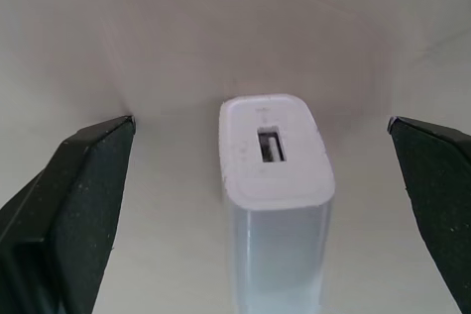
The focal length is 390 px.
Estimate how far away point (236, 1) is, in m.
0.09
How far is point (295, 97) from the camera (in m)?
0.10
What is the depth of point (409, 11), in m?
0.09
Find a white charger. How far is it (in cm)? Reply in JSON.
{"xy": [277, 188], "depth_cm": 8.0}
